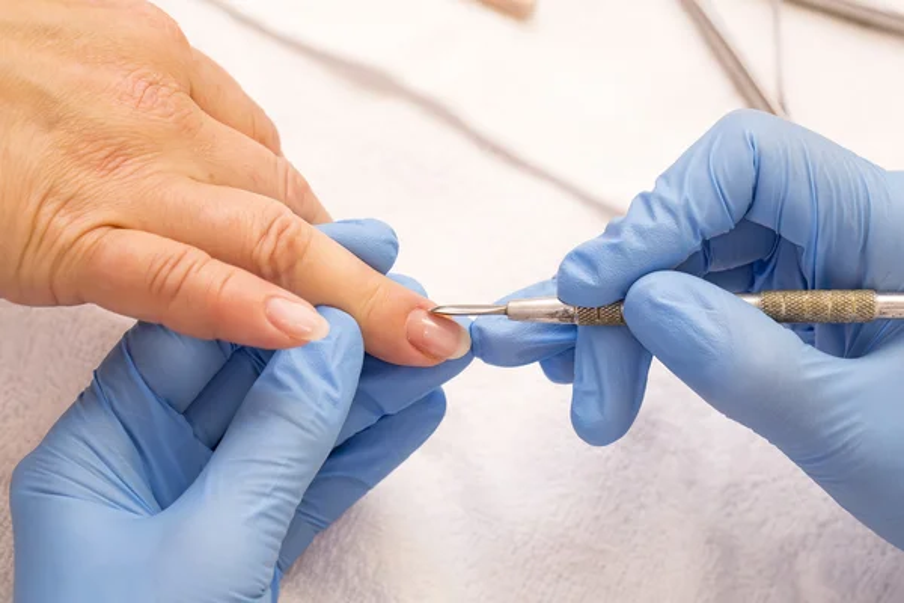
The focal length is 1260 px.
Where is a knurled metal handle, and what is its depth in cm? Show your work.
Location: (770, 308)
Edges: (574, 314), (876, 305)
Size in pixels = √((876 - 574)² + (314 - 305)²) = 302 px
Real size ≈ 5.6 cm
Depth = focal length × real size / size in pixels = 1260 × 5.6 / 302 = 23.4 cm
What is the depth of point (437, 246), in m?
0.295
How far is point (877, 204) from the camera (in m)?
0.242
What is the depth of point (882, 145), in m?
0.307
